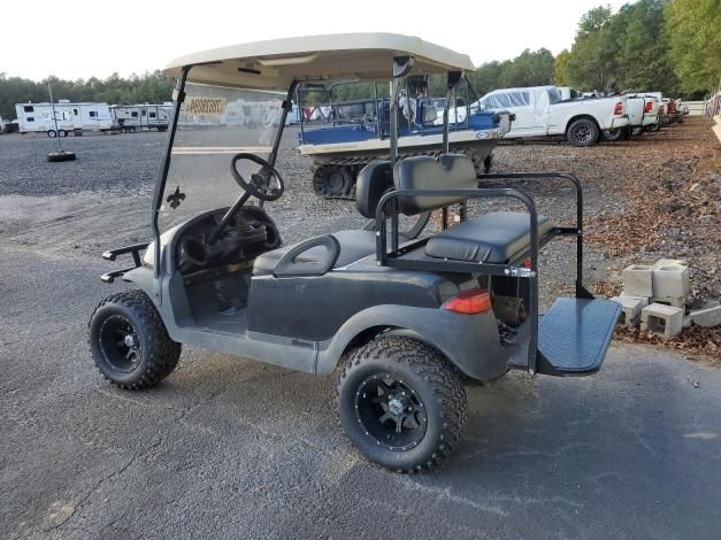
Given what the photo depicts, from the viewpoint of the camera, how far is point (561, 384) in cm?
360

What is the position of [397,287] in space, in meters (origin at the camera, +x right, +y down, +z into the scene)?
(0.16, 0.08, 2.73)

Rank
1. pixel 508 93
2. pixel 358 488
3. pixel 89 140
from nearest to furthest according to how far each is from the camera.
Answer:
1. pixel 358 488
2. pixel 508 93
3. pixel 89 140

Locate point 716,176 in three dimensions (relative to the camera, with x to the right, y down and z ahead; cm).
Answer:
(595, -156, 1019)

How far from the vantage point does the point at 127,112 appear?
167 ft

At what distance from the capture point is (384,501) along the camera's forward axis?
2.57 meters

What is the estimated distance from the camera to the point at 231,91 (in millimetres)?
3773

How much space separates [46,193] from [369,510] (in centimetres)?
1267

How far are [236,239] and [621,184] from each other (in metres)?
9.13

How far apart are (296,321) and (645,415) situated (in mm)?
1894

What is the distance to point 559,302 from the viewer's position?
11.9ft

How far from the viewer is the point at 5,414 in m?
3.43

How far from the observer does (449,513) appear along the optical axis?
2.48m

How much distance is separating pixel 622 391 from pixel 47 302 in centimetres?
474

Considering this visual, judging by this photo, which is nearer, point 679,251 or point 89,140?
point 679,251

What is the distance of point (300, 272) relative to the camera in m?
3.02

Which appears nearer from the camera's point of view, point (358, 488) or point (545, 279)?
point (358, 488)

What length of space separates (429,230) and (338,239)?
180 inches

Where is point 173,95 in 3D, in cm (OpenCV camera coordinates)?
(-101, -94, 329)

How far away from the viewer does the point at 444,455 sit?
265 centimetres

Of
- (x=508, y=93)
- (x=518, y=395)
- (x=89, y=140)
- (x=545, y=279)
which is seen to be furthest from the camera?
(x=89, y=140)

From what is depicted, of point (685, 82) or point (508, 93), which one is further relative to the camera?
point (685, 82)

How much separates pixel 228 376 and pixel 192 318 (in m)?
0.53
